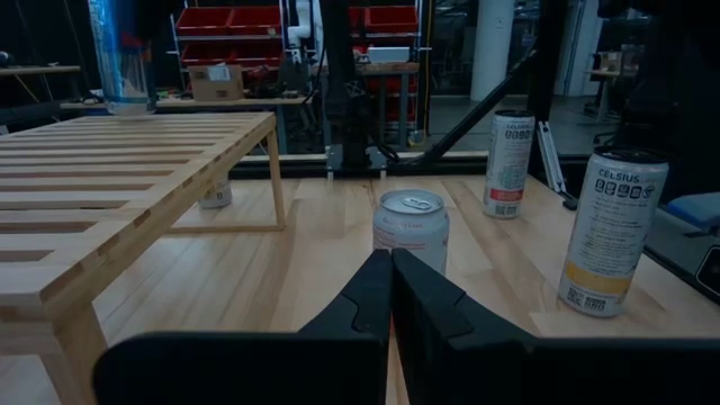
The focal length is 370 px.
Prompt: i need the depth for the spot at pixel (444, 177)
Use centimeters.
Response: Maybe 75.5 centimeters.

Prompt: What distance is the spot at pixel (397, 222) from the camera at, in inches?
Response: About 11.3 inches.

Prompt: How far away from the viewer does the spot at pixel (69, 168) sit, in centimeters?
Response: That's 24.9 centimeters.

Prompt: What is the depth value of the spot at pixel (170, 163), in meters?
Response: Somewhere near 0.259 meters.

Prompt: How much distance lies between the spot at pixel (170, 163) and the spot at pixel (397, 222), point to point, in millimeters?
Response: Roughly 173 millimeters.

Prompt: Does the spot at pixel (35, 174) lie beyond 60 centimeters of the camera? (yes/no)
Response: No.

